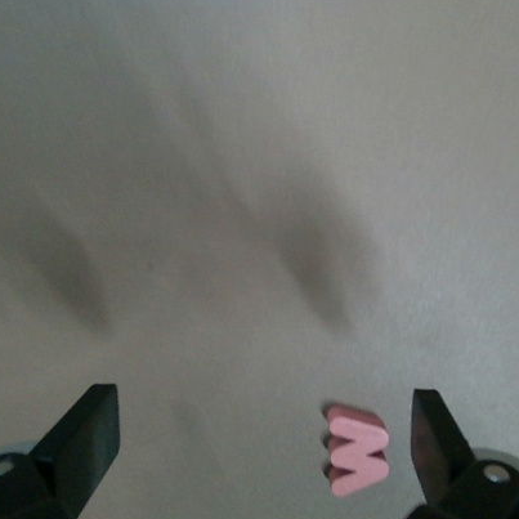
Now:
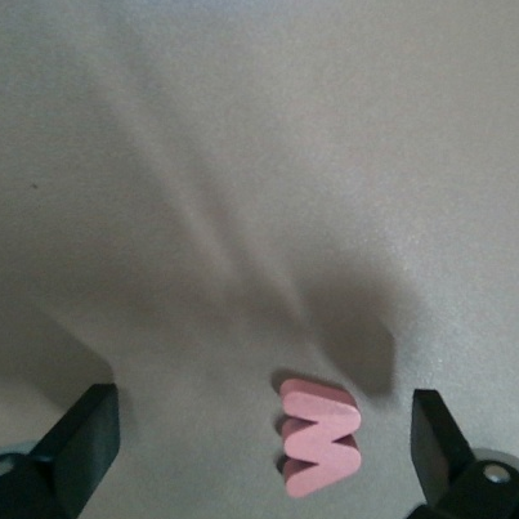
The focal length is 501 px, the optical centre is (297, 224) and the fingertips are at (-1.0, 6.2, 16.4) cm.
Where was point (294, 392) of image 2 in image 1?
[338, 417]
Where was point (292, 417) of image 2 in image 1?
[336, 436]
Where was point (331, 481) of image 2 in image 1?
[366, 484]
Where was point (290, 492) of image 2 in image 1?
[334, 493]
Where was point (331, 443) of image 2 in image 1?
[366, 456]
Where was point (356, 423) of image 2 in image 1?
[385, 441]
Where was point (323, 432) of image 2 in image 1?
[360, 447]
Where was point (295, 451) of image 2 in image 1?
[338, 462]
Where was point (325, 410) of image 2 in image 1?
[361, 431]
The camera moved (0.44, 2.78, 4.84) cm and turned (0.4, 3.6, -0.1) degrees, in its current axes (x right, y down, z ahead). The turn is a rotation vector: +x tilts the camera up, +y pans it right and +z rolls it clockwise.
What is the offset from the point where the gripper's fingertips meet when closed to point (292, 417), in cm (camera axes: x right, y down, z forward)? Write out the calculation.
Same point in image 1: (336, 436)
Lens distortion: small
Corrected for the turn = (336, 436) rotated by (-0.4, -3.6, 0.1) degrees = (304, 440)
Shift in y = 440 − 417 = 23 px
Pixels from centre = 440 − 224 = 216 px
Depth = (focal length × move down − pixels from centre × move ahead) ÷ shift = (501 × 2.78 − 216 × 4.84) ÷ 23 = (1392.78 − 1045.44) ÷ 23 = 347.34 ÷ 23 = 15.1 cm
Right of the camera = (x − centre x) × depth ÷ focal length = (292 − 297) × 15.1 ÷ 501 = -0.2 cm
Down from the camera = (y − centre y) × depth ÷ focal length = (417 − 224) × 15.1 ÷ 501 = 5.8 cm
From the fingertips = (right, down, depth) − fingertips = (-0.2, 5.8, 15.1) − (-1.0, 6.2, 16.4) = (0.8, -0.4, -1.3) cm
If I closed now, would that point be between the fingertips? yes
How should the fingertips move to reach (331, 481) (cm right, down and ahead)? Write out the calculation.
Same point in image 1: (366, 484)
Lens distortion: small
Corrected for the turn = (366, 484) rotated by (-0.4, -3.6, 0.1) degrees = (334, 487)
Shift in y = 487 − 481 = 6 px, too small to triangulate
Depth ≈ 15.3 cm
Right of the camera = (x − centre x) × depth ÷ focal length = (331 − 297) × 15.3 ÷ 501 = 1.0 cm
Down from the camera = (y − centre y) × depth ÷ focal length = (481 − 224) × 15.3 ÷ 501 = 7.8 cm
From the fingertips = (right, down, depth) − fingertips = (1.0, 7.8, 15.3) − (-1.0, 6.2, 16.4) = (2.0, 1.6, -1.1) cm
If I closed now, would that point be between the fingertips? maybe
